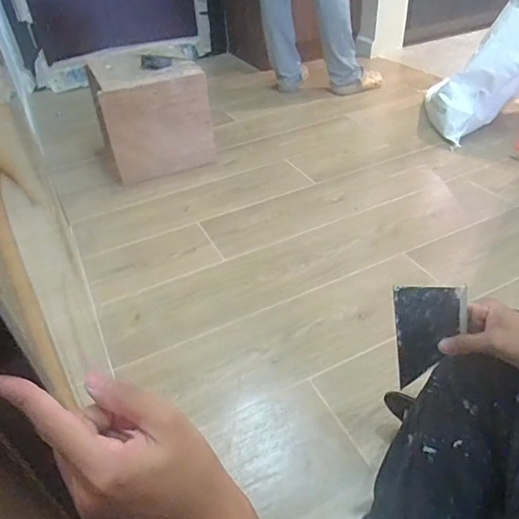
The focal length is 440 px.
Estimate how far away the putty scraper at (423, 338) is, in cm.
54.1
